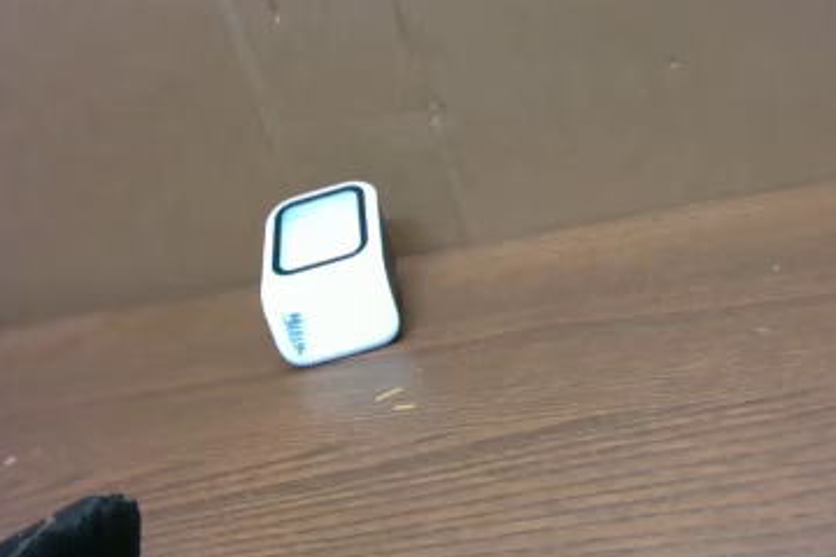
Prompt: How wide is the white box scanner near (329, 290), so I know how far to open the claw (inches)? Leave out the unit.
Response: 3.7

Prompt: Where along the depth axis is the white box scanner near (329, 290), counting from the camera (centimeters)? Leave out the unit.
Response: 52.6

